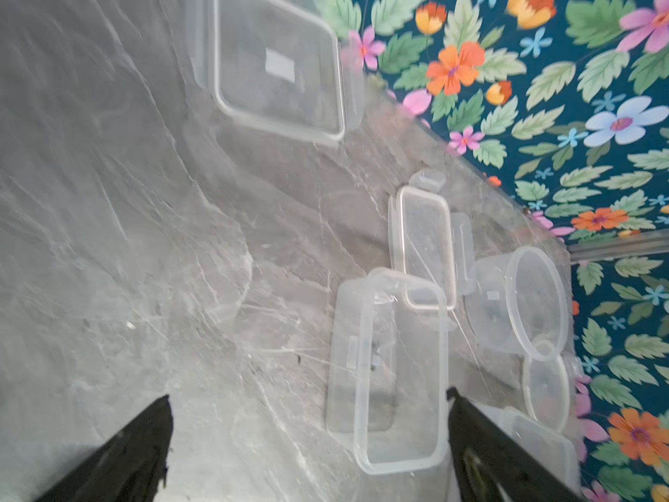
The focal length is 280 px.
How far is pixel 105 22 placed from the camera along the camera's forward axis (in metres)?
0.26

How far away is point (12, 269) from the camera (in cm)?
19.1

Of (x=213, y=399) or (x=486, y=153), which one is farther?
(x=486, y=153)

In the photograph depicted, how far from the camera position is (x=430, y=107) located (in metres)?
0.49

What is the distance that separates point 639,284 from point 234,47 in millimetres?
899

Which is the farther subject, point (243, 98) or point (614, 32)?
point (614, 32)

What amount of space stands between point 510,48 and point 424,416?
1.567ft

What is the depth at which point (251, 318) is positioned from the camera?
27.8cm

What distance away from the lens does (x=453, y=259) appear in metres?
0.47

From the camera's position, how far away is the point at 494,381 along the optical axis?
1.543 ft

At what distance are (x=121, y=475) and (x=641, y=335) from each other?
2.960 feet

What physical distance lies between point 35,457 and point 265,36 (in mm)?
441

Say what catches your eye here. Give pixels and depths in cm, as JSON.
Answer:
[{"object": "rectangular box", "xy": [387, 373], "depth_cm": 35.8}]

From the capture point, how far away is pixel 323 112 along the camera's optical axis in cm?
37.7

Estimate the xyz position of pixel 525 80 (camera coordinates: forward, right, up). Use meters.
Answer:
(0.430, 0.278, 0.233)

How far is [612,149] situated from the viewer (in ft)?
1.66

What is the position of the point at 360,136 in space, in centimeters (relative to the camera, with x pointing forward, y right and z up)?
(40.6, 3.5, 15.4)

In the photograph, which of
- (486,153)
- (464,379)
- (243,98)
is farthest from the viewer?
(486,153)
